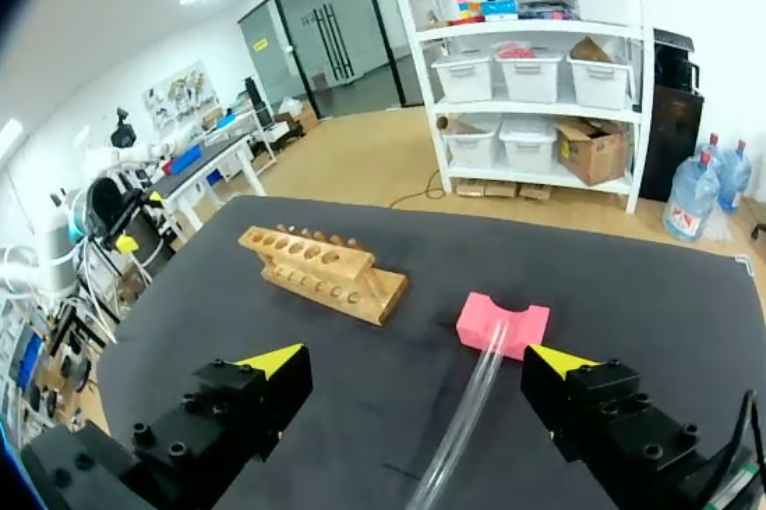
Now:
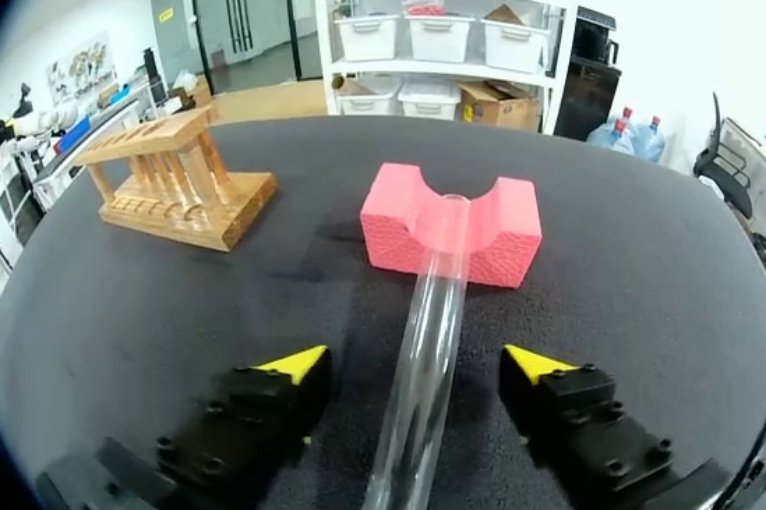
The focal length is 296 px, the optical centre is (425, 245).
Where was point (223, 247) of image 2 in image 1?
[377, 322]
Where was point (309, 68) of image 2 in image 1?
[412, 94]
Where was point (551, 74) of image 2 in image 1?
[638, 108]
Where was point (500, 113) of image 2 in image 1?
[593, 151]
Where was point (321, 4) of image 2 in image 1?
[416, 46]
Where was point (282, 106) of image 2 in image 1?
[390, 134]
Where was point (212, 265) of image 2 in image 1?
[370, 333]
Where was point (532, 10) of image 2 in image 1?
[613, 39]
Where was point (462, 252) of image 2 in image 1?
[502, 347]
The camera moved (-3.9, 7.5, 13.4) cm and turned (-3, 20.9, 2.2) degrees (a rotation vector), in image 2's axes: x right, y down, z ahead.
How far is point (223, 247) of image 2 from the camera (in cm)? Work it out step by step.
Match in image 1: (377, 322)
Lens distortion: too large to triangulate
Estimated depth ~ 15.4 cm
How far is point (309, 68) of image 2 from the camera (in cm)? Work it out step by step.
Match in image 1: (412, 94)
Lens distortion: too large to triangulate
Estimated depth ~ 283.6 cm
